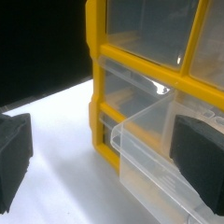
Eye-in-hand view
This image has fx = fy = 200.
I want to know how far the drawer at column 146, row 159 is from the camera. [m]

0.151 metres

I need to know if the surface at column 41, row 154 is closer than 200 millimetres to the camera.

no

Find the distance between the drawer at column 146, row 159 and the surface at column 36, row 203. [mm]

245 millimetres

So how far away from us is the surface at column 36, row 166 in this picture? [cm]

36.8 centimetres

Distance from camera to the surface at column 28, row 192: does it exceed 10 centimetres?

yes

